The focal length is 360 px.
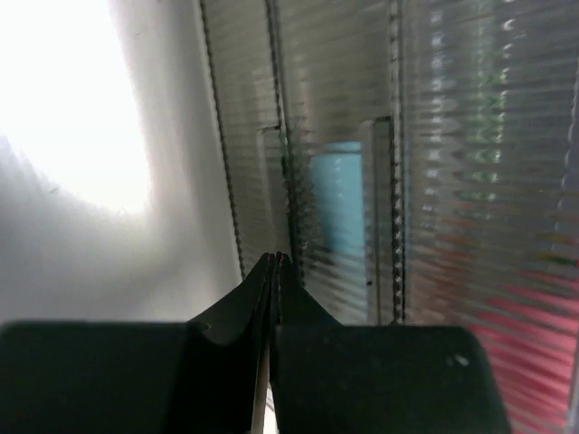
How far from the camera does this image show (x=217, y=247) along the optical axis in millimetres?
169

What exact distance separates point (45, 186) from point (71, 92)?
37mm

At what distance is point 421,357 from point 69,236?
0.492ft

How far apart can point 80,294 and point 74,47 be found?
0.097m

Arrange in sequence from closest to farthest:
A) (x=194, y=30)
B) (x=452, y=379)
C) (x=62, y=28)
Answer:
(x=452, y=379)
(x=62, y=28)
(x=194, y=30)

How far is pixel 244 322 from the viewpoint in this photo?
7.9cm

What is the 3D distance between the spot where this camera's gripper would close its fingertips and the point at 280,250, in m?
0.005

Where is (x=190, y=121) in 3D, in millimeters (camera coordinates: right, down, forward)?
(-44, -45, 158)

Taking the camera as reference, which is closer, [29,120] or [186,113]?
[29,120]

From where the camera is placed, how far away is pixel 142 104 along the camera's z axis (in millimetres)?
147

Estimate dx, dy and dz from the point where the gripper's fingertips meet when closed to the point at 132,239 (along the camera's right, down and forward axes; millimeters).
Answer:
(-62, -9, 4)

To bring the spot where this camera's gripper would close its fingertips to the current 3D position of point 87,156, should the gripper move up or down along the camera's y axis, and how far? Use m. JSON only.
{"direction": "up", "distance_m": 0.043}

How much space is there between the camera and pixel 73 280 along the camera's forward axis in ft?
0.478

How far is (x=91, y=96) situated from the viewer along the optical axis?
13.7 centimetres

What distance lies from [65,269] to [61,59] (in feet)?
0.267

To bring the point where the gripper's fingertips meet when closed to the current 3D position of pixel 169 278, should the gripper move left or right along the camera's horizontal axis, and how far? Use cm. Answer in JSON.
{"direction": "left", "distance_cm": 4.9}

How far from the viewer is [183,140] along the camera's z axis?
0.157 metres

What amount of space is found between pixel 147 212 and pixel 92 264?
0.031 meters

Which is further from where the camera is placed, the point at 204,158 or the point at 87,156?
the point at 204,158

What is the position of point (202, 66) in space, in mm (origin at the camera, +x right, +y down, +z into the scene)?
(-38, -69, 155)

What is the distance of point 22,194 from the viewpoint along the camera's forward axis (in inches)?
5.20

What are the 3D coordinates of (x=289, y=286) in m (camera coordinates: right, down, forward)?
(0.000, 0.019, 0.106)

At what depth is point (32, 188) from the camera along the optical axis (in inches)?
5.24

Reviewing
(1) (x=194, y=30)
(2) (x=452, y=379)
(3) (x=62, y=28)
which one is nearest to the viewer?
(2) (x=452, y=379)

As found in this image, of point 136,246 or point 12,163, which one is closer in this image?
point 12,163

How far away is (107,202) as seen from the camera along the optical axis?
147mm
